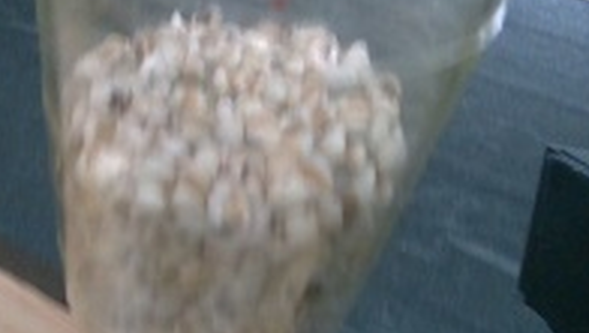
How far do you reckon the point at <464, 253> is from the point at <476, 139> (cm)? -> Approx. 4.3 cm
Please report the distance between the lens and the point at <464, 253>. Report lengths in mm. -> Approx. 172 mm
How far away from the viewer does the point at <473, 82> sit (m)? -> Approx. 0.221 m
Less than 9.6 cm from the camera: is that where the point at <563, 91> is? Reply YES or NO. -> NO
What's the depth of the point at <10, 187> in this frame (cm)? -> Approx. 15.5 cm
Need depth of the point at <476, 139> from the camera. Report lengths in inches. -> Approx. 8.0 in
